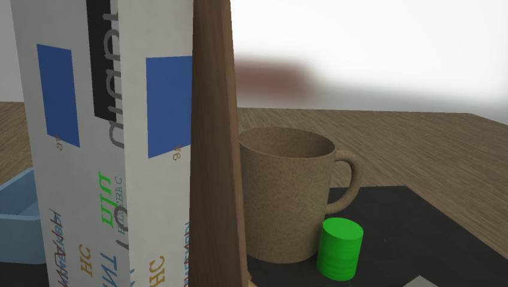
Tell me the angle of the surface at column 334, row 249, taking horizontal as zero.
90 deg.
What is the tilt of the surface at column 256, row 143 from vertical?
0 deg.
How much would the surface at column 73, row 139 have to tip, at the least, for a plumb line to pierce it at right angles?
90 deg.
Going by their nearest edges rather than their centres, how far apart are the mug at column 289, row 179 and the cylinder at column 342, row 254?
0.005 metres.
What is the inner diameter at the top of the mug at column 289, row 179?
0.080 metres.
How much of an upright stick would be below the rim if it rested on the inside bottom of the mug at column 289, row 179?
0.084 metres.
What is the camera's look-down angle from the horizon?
19 deg.
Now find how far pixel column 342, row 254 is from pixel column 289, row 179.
0.070 metres.
